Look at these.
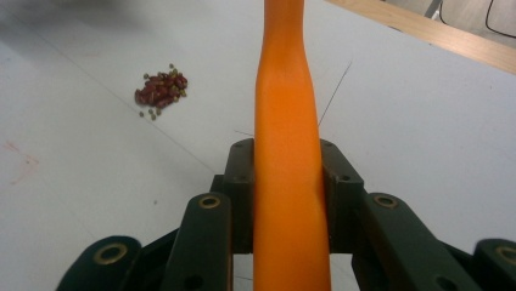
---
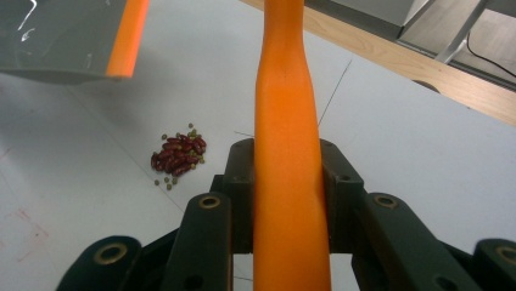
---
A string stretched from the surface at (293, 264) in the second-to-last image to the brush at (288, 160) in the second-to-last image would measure 32 millimetres.
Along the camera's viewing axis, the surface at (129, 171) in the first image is 215 millimetres out.
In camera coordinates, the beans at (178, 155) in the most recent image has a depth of 249 millimetres.
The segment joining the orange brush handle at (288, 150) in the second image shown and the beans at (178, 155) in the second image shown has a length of 181 millimetres.
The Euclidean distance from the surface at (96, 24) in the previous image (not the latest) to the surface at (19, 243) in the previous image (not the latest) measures 263 millimetres.
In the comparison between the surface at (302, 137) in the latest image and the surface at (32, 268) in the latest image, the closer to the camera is the surface at (302, 137) in the latest image.
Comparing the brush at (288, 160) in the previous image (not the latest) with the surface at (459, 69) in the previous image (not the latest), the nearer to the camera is the brush at (288, 160) in the previous image (not the latest).
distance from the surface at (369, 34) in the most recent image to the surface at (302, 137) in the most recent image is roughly 416 millimetres
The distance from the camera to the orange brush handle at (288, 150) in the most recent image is 89 millimetres.
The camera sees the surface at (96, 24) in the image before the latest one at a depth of 325 millimetres.
